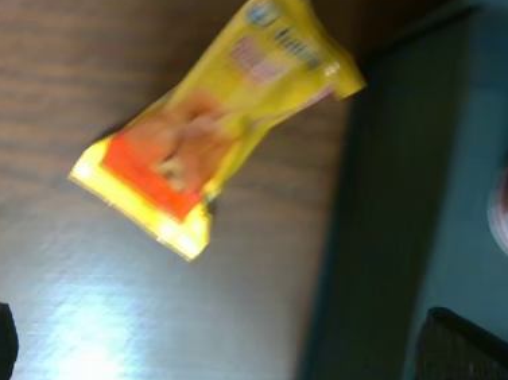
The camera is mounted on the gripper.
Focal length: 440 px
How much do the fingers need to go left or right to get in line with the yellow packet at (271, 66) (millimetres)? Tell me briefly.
Something like 23 millimetres right.
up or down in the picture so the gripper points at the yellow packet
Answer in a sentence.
It has to go up to point at the yellow packet.
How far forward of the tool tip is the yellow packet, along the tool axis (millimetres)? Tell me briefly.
104 millimetres along the approach axis.
